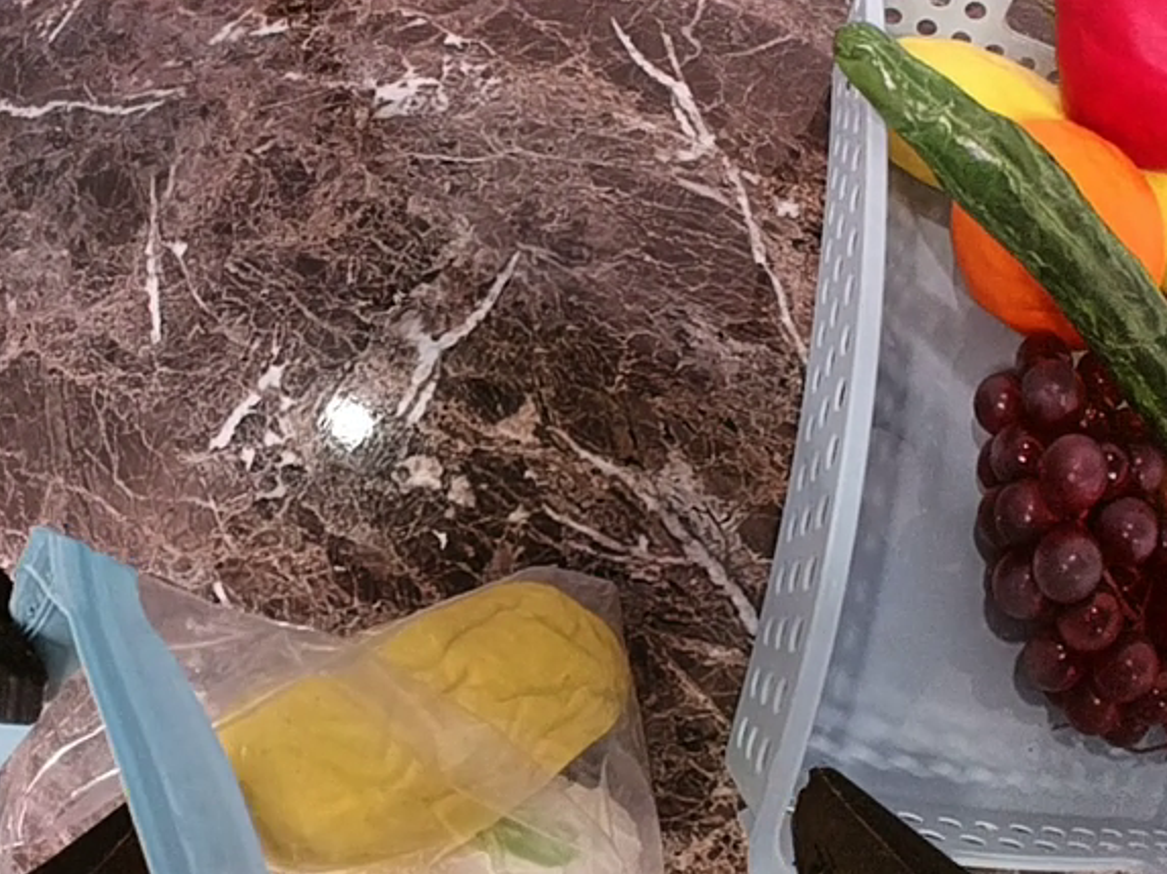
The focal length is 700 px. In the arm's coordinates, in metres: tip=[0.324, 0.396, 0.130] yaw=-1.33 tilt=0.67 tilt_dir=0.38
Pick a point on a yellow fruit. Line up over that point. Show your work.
Yellow fruit: pixel (1013, 90)
Spot straight below the gripper: (547, 714)
Error right in the image ~ 0.163 m
Error up in the image ~ 0.182 m
Image right, in the arm's axes = (cos(yaw), sin(yaw)) = (cos(-1.33), sin(-1.33)) = (0.238, -0.971)
Image up, in the arm's axes = (-sin(yaw), cos(yaw)) = (0.971, 0.238)
Move = error right * image right + error up * image up = 0.163 * (0.238, -0.971) + 0.182 * (0.971, 0.238) = (0.216, -0.115) m
New position = tip + move = (0.324, 0.396) + (0.216, -0.115) = (0.540, 0.281) m
Length of the move = sqrt(0.216**2 + (-0.115)**2) = 0.245 m
Already lined up (within 0.02 m)? 0.245 >= 0.02, so no
